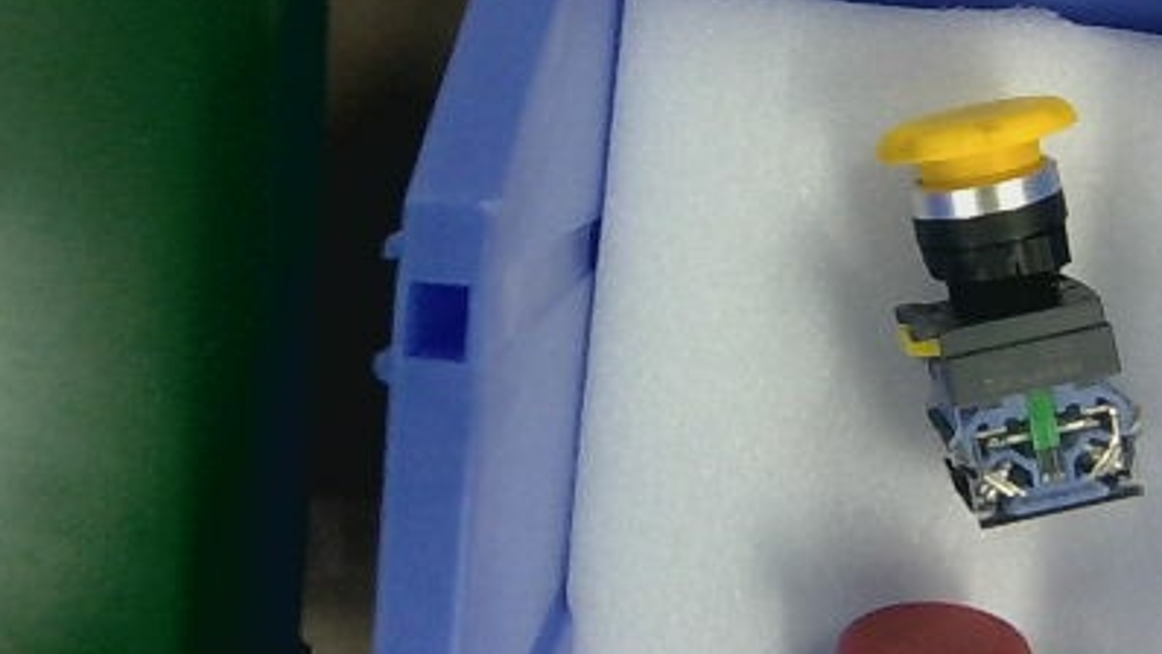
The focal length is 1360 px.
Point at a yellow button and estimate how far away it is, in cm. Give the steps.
Pixel: (973, 144)
Endpoints: (885, 162), (1060, 130)
Apparent size = sqrt((1060 - 885)**2 + (162 - 130)**2) = 178 px
Real size ~ 3.4 cm
Depth = focal length * real size / apparent size = 1360 * 3.4 / 178 = 26.0 cm
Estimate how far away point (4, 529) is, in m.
0.25
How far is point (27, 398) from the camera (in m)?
0.25
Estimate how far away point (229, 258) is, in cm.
24.6
